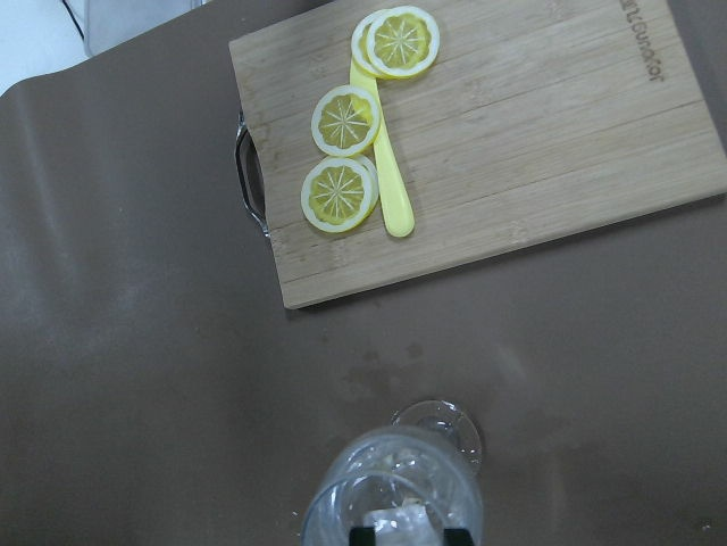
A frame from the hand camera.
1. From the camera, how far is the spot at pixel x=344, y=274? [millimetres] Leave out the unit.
404
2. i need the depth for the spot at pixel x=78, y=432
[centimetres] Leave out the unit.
46.2
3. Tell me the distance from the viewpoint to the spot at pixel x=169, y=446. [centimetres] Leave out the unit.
43.9
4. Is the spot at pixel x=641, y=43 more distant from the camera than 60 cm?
No
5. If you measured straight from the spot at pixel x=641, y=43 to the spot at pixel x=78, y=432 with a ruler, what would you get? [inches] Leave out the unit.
21.6
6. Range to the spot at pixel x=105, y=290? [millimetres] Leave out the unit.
473
